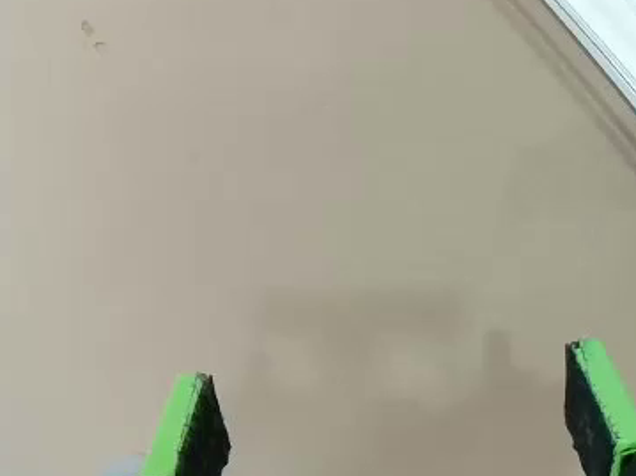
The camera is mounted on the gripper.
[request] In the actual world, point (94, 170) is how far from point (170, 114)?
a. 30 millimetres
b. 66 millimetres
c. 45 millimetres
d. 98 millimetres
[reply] c.
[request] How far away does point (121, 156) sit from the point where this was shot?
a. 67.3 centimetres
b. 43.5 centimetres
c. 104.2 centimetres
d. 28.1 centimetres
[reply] d.
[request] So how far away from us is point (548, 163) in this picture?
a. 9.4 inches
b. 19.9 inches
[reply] a.
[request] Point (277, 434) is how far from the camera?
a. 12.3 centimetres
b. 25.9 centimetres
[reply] b.
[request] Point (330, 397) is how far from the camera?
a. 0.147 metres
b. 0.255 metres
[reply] b.
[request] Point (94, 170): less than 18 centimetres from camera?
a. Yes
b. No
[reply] b.
